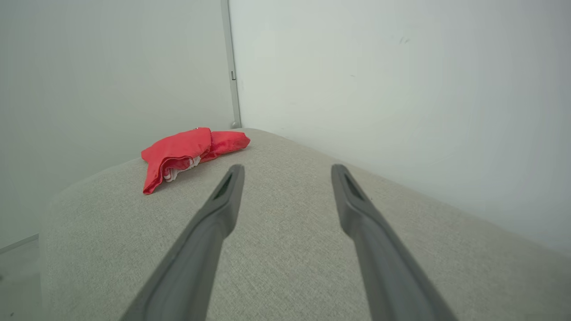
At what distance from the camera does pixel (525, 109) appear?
15 in
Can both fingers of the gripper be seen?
Yes, both gripper fingers are in view.
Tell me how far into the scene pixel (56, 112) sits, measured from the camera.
23 in
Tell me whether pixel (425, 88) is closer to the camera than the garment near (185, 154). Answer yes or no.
no
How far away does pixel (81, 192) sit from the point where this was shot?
16 in
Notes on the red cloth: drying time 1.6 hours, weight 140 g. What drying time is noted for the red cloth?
The noted drying time for the red cloth is 1.6 hours.
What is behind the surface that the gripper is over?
A plain pale wall
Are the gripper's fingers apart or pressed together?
Apart
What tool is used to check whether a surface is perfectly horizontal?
A spirit level
